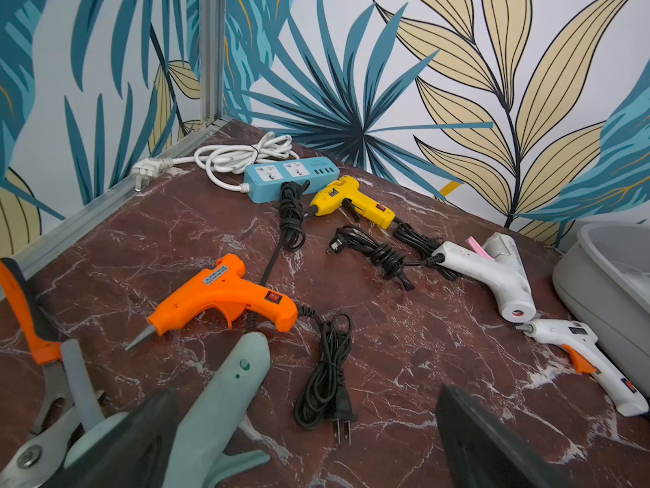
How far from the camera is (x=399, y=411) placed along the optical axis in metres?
0.27

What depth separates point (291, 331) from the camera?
28.8 cm

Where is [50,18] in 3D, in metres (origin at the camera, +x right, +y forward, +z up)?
(-0.272, 0.251, 0.209)

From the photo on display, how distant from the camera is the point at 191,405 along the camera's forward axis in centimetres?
21.9

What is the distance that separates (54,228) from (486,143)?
2.263 feet

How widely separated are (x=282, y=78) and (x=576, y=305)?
1.979 feet

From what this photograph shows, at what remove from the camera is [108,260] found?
27.3 cm

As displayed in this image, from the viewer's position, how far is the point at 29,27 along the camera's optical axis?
23.6cm

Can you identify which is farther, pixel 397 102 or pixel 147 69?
pixel 397 102

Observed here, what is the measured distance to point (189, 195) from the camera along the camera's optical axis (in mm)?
368

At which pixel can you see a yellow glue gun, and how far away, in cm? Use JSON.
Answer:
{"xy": [353, 202], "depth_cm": 44.2}

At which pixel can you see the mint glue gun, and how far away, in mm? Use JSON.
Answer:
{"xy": [229, 393], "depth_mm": 207}

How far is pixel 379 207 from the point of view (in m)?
0.45

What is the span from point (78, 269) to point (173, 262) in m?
0.09

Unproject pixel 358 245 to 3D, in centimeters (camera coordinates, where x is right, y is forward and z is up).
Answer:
(4.5, 39.2, -0.2)

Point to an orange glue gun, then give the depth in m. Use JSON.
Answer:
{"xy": [221, 295], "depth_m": 0.261}

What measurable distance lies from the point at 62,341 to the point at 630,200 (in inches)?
33.47

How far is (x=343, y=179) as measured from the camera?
1.523 feet

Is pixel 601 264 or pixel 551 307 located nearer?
pixel 601 264

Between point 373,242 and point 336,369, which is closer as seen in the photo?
point 336,369

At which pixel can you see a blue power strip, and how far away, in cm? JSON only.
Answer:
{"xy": [294, 173], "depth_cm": 42.4}
